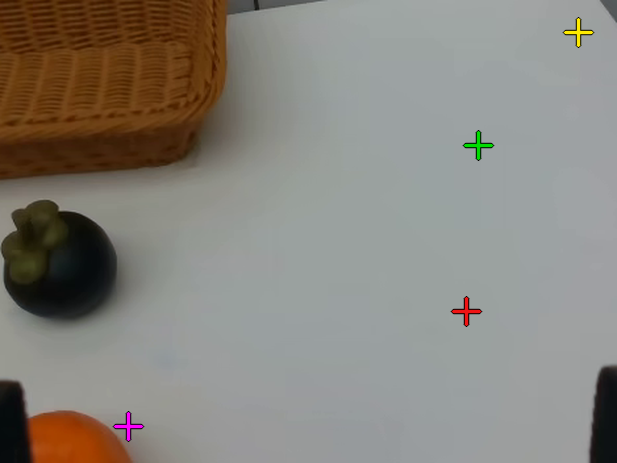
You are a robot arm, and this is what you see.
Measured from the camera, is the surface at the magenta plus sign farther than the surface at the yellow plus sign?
No.

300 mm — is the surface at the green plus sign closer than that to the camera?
No.

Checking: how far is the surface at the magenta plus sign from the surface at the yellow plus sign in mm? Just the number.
458

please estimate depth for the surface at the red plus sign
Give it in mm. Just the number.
462

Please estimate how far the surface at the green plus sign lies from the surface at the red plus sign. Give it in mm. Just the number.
145

